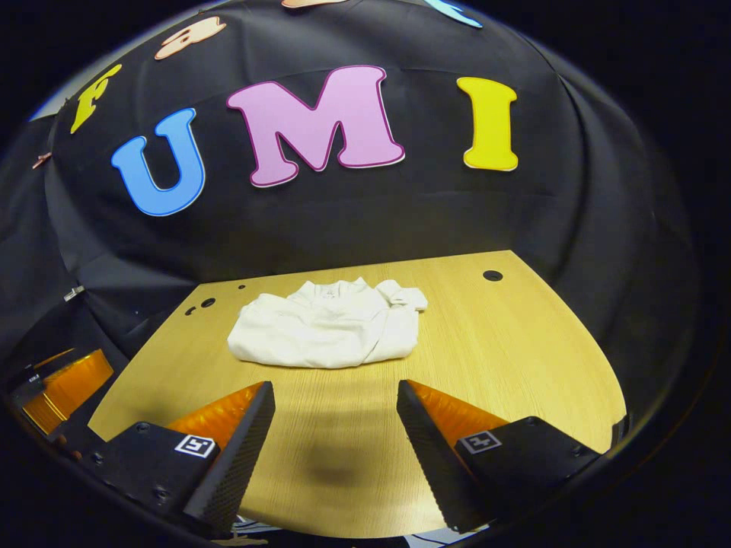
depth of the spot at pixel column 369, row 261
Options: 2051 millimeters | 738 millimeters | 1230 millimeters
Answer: 738 millimeters
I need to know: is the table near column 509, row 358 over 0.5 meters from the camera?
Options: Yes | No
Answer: No
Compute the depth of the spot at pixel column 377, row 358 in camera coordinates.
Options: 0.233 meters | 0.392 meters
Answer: 0.392 meters
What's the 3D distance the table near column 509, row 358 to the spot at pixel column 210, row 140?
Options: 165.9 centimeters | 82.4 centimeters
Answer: 82.4 centimeters
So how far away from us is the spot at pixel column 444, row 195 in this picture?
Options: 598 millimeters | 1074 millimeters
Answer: 598 millimeters
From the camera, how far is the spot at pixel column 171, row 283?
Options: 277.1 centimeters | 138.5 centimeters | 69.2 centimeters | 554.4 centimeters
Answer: 69.2 centimeters
